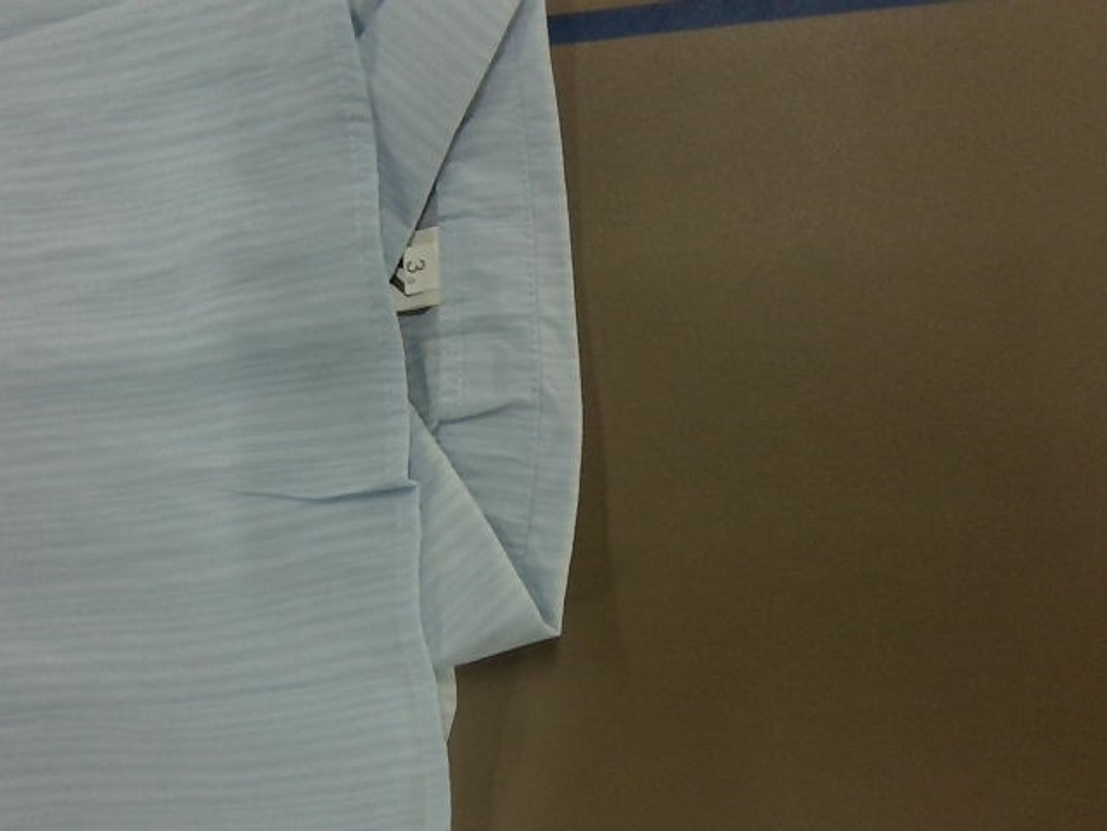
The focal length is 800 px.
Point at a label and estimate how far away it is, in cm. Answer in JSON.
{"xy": [417, 267], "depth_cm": 24.8}
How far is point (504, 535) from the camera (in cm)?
23.7
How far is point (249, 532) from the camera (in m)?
0.247
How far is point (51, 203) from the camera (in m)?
0.267
